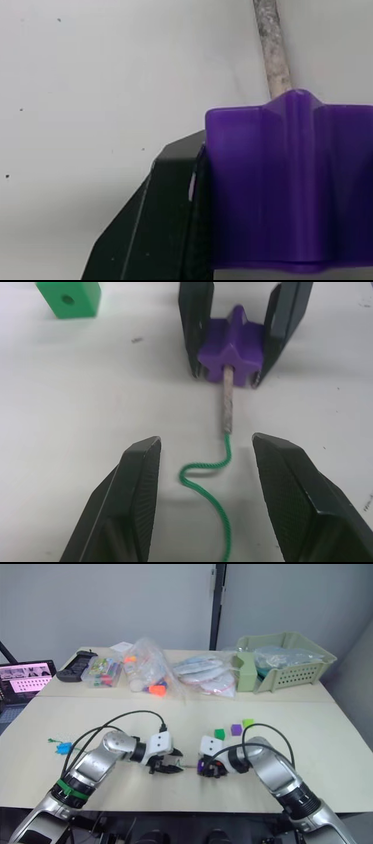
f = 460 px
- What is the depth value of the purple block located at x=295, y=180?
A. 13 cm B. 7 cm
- B
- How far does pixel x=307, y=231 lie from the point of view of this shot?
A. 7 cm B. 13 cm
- A
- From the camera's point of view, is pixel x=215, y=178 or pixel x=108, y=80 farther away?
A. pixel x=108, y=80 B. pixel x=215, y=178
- A
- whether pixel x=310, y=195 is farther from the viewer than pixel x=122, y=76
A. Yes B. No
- B
